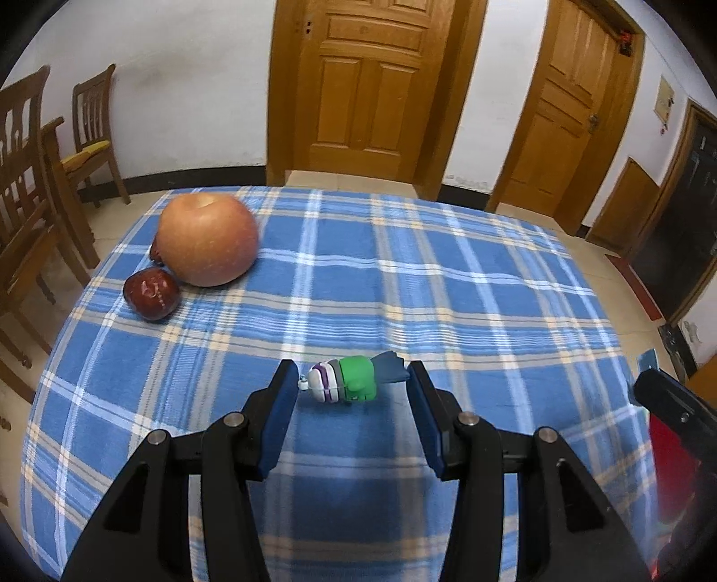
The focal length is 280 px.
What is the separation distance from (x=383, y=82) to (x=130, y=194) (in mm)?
1703

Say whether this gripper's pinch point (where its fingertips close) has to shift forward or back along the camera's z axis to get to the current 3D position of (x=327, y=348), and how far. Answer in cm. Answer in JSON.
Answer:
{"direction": "forward", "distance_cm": 3.2}

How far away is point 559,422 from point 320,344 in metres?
0.177

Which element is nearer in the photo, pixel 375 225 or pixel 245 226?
pixel 245 226

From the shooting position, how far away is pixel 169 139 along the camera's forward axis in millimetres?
1073

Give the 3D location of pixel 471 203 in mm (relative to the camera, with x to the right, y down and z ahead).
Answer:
(716, -575, 1520)

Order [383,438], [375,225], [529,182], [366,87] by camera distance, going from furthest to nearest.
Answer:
[529,182], [366,87], [375,225], [383,438]

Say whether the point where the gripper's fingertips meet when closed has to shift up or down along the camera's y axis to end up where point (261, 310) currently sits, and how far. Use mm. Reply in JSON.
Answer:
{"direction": "up", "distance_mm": 26}

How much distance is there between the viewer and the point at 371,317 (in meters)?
0.182

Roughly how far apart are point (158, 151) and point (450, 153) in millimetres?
1643

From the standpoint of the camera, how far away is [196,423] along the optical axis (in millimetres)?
119

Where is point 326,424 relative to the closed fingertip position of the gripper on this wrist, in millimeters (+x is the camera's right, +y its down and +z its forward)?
(-15, 32, 1)

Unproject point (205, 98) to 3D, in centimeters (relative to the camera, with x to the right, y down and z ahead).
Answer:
(-74.9, -98.7, 95.4)

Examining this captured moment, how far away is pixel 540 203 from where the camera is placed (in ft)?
5.612

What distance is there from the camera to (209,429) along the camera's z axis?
68 mm

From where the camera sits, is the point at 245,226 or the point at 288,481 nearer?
the point at 288,481

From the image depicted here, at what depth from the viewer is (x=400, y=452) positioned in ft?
0.412

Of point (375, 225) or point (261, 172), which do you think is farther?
point (261, 172)

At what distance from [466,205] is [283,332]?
64.99 inches

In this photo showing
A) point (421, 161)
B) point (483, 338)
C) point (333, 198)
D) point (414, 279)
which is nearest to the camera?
point (483, 338)

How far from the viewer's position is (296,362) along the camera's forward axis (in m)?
0.154

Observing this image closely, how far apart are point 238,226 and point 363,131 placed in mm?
1529

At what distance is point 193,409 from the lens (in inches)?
4.86

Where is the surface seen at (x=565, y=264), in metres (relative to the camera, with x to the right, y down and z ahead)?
(0.261, -0.039, 0.267)

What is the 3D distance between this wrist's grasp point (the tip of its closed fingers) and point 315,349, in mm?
39

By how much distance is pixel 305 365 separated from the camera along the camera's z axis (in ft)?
0.504

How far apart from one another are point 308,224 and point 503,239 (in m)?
0.213
